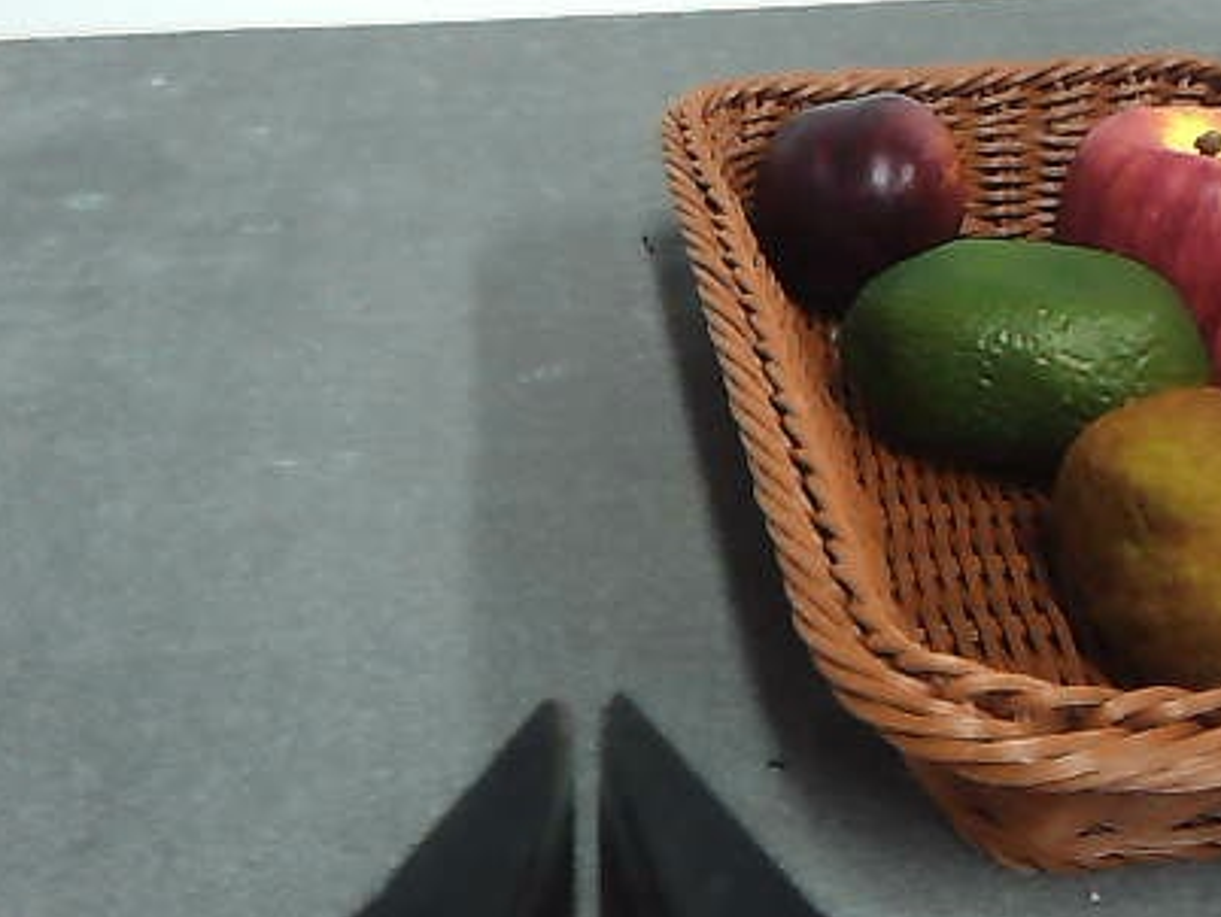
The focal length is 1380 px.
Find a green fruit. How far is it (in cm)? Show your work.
Pixel: (985, 347)
Endpoints: (873, 414), (1150, 270)
Apparent size = √((1150 − 873)² + (414 − 270)²) = 312 px
Real size ≈ 7.1 cm
Depth = focal length × real size / apparent size = 1380 × 7.1 / 312 = 31.4 cm
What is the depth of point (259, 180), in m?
0.531
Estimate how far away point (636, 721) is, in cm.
11.7
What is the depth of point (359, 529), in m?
0.344
